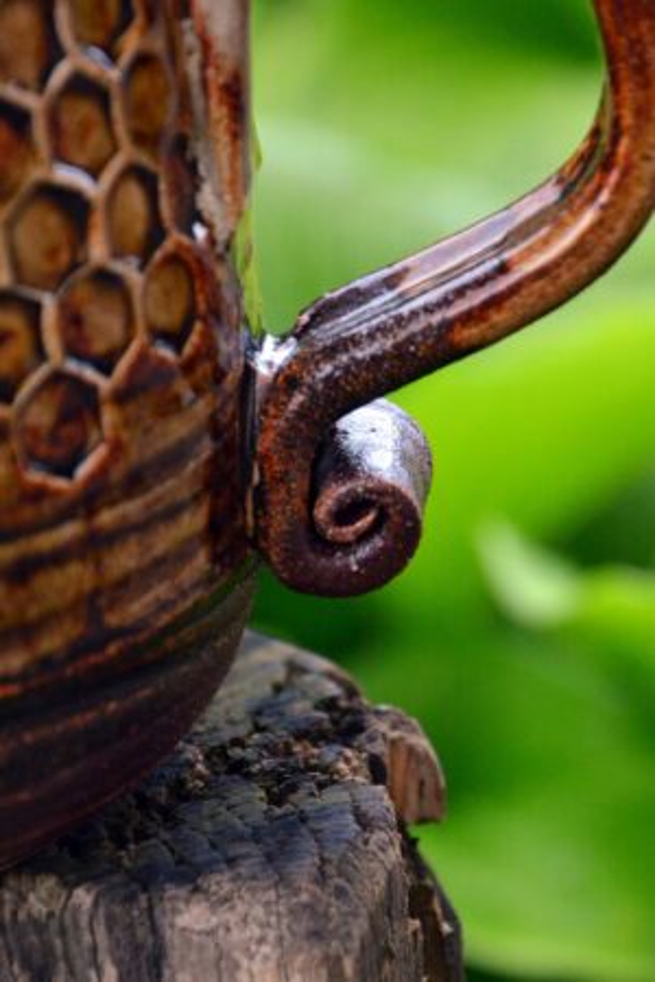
[request] Please report the distance between the lens and the hexagonal cell located at 49,234. A rough figure will do.
[reply] Close to 36 centimetres.
[request] Tell me how wide the hexagonal cell located at 49,234 is. A rough figure will do.
[reply] Probably around 1 centimetre.
